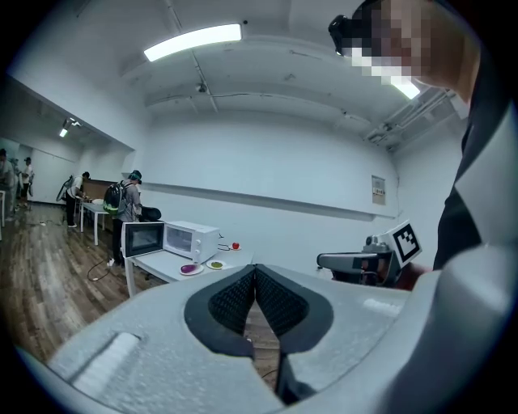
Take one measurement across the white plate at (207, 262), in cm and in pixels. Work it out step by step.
Actual size ≈ 15.8 cm
Edges: (205, 264), (226, 264)
Apparent size = 226 - 205 = 21 px
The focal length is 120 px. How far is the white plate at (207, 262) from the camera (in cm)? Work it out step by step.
Depth = focal length * actual size / apparent size = 120 * 15.8 / 21 = 90.3 cm
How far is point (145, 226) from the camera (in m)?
0.724
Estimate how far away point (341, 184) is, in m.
1.898
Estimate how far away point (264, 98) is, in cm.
172.8
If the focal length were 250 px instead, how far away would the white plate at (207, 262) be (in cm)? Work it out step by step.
Depth = focal length * actual size / apparent size = 250 * 15.8 / 21 = 188.1 cm
